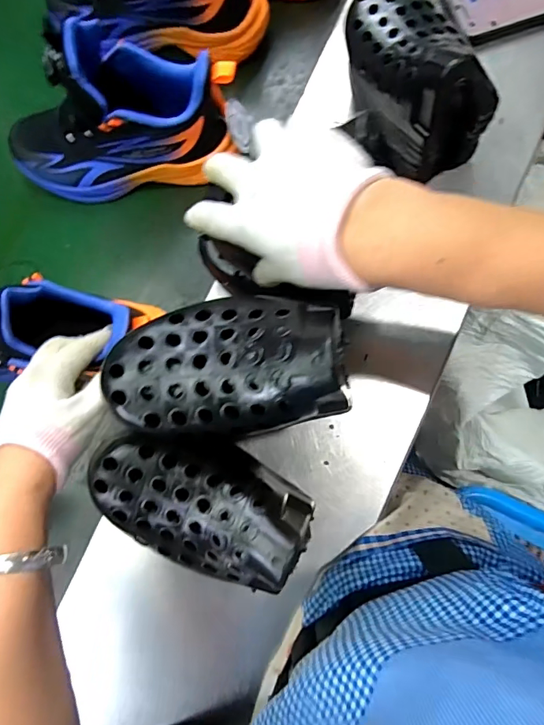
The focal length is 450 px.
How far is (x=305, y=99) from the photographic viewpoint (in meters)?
0.481

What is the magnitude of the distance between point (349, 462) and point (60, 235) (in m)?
0.404

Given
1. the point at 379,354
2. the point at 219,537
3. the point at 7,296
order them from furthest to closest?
1. the point at 379,354
2. the point at 7,296
3. the point at 219,537

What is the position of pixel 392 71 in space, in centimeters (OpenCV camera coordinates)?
(9.1, -21.9, 34.2)

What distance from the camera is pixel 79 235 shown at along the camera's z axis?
1.640ft

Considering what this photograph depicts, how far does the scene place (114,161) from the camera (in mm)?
451

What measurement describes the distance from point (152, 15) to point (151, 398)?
0.457m

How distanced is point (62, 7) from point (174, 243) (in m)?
0.310

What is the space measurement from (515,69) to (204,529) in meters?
0.533

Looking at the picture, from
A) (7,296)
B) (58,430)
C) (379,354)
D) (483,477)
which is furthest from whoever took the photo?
(483,477)

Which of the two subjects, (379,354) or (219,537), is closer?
(219,537)

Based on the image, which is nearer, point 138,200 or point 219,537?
point 219,537

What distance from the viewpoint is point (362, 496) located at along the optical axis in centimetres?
40.8

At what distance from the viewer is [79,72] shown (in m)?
0.362

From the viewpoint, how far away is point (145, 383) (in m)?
0.251

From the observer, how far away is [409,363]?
42.1 centimetres

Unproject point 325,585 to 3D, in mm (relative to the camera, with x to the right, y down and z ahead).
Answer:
(45, 191, 379)

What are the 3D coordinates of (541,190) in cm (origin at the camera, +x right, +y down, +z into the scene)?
(39.7, -25.3, 67.6)

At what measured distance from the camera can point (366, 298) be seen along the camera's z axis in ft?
1.406

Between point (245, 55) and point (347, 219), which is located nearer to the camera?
point (347, 219)

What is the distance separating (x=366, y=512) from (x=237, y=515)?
0.184 m

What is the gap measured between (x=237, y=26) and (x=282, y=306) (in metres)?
0.394

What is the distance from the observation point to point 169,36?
48.8 cm
